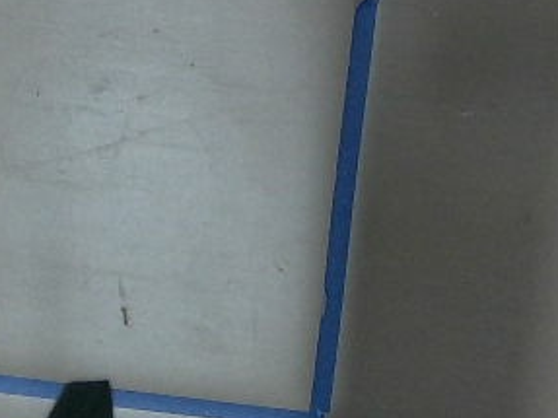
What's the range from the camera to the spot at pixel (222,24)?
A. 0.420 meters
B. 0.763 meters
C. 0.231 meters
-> A
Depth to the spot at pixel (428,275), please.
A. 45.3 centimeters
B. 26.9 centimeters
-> A
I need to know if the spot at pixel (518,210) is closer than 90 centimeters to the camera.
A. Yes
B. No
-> A
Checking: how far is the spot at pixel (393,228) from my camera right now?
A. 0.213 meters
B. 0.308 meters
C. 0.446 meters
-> C
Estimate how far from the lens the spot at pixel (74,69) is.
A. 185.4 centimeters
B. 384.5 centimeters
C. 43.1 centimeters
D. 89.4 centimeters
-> C
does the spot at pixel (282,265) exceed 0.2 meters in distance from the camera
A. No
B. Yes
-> B
